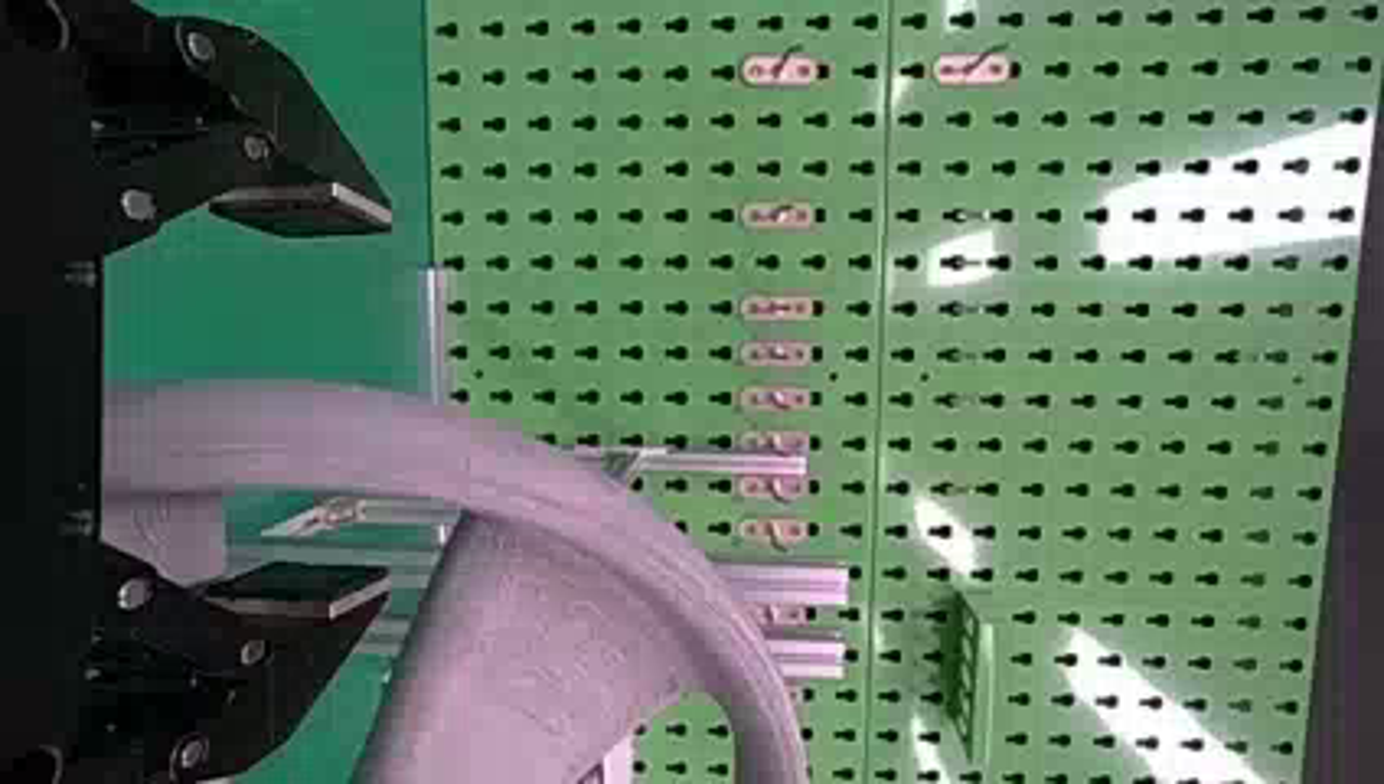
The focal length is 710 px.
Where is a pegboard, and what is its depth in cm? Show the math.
Position in the image: (1069, 262)
Edges: (458, 392), (1339, 392)
Size in the image = 1339 − 458 = 881 px
Actual size ≈ 96.9 cm
Depth = focal length × actual size / size in the image = 710 × 96.9 / 881 = 78.1 cm
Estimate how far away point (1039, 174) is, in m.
0.744
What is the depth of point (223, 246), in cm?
47.0
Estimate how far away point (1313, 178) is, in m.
0.731
